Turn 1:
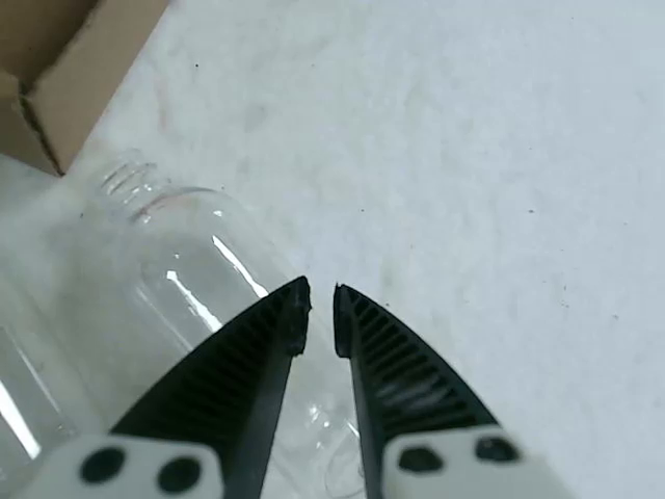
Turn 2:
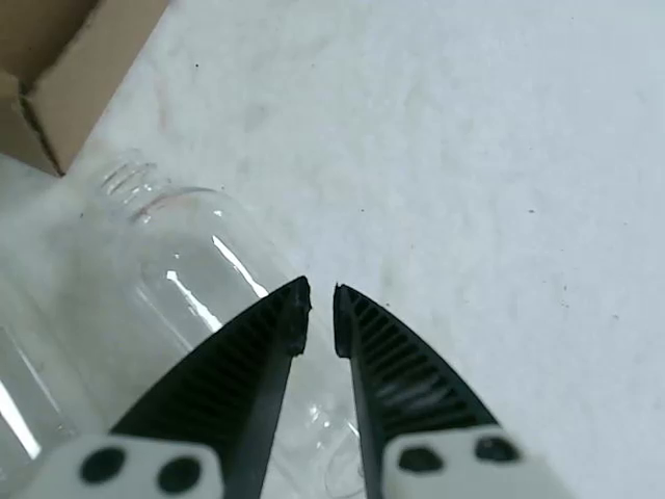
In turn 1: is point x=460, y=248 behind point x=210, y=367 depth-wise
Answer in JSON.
{"answer": true}
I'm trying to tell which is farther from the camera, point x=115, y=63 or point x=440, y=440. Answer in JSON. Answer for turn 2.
{"answer": "point x=115, y=63"}
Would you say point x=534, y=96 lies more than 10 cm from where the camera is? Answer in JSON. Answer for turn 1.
{"answer": true}
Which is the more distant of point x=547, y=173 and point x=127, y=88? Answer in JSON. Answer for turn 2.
{"answer": "point x=547, y=173"}
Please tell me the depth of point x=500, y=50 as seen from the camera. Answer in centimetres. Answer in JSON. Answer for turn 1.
{"answer_cm": 22.6}
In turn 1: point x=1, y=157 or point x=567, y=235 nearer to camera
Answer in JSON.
{"answer": "point x=1, y=157"}
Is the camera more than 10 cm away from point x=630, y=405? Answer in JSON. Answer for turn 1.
{"answer": true}
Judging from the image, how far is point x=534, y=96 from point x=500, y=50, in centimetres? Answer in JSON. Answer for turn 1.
{"answer_cm": 2.8}
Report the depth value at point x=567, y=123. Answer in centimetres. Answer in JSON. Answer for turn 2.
{"answer_cm": 23.3}
